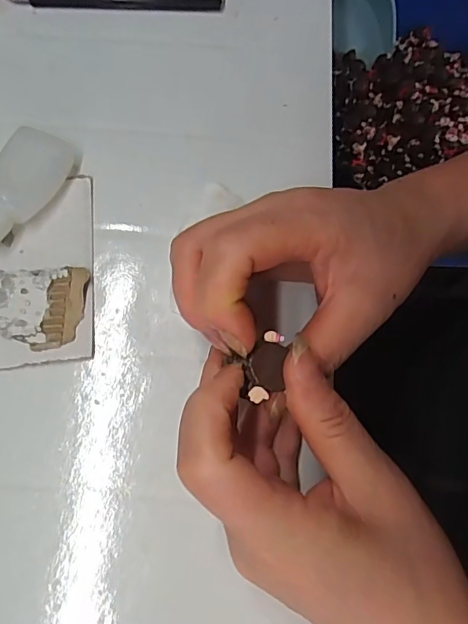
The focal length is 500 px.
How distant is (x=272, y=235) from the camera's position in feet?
0.615

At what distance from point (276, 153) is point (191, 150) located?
0.161ft

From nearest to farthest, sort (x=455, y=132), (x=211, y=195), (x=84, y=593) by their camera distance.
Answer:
(x=84, y=593) → (x=211, y=195) → (x=455, y=132)

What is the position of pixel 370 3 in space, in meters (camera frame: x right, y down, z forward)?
(0.190, -0.438, 0.724)

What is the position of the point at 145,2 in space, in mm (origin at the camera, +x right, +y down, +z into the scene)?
(-57, -195, 311)

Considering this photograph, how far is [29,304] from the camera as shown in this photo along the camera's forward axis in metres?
0.249

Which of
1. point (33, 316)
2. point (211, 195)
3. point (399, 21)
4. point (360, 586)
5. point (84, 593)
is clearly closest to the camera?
point (360, 586)

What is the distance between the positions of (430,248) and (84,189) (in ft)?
0.595

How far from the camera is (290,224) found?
0.191 metres

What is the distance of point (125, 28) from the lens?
309 mm

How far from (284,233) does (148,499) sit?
139 mm

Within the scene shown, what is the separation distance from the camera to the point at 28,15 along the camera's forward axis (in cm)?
30.9

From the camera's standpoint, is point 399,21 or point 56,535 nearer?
point 56,535

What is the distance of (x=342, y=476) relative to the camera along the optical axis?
19.1cm

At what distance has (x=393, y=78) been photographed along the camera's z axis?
0.710 m

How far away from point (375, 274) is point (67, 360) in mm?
151

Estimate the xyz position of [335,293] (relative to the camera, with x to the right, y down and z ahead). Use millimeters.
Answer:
(41, -8, 215)

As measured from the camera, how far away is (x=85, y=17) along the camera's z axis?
1.013 ft

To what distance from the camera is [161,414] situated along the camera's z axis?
248 mm

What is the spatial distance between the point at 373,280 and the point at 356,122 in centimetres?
54.2

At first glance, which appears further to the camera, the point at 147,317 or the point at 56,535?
the point at 147,317

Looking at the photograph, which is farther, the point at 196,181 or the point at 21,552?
the point at 196,181

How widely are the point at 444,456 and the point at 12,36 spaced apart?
0.362m
